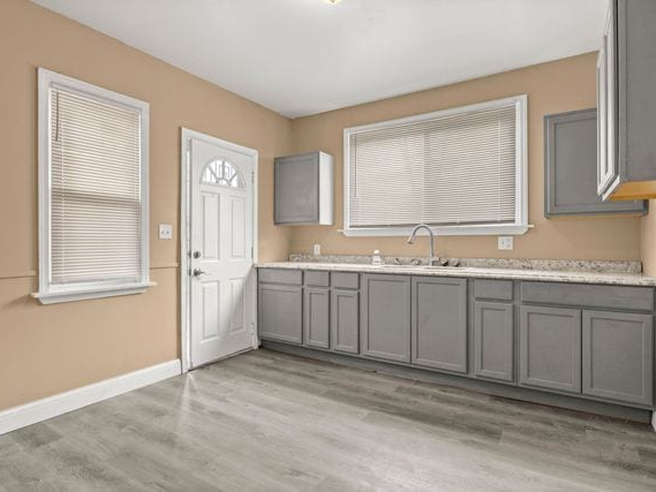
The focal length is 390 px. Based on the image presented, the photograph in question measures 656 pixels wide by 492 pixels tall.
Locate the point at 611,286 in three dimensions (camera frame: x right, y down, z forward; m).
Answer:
(1.82, 0.26, 2.47)

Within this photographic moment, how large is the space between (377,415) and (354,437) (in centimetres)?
34

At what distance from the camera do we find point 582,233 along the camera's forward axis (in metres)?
3.13

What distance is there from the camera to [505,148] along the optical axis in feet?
11.4

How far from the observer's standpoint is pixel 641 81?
149 cm

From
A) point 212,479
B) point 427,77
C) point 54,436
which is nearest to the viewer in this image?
point 212,479

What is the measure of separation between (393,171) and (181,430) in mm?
3010

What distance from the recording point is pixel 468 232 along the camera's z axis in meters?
3.64

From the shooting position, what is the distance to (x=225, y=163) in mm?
3983

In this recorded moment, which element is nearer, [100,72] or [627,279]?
[627,279]

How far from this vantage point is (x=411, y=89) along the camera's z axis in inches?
154

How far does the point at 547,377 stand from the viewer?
2.68 m

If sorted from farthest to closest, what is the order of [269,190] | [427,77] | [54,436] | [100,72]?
[269,190], [427,77], [100,72], [54,436]

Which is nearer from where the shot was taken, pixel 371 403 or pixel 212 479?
pixel 212 479

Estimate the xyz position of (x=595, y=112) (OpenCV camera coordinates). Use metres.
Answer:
(1.89, -0.94, 2.71)

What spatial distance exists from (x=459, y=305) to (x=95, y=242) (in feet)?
9.12

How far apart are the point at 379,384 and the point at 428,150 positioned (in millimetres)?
2272

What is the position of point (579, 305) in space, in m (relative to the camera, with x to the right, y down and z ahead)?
(1.67, 0.40, 2.57)

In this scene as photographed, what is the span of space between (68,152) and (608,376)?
12.8ft

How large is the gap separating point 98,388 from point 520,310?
3107mm

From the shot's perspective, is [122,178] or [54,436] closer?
[54,436]

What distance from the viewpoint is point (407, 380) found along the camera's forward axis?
10.8 feet

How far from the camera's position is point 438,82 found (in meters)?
3.74
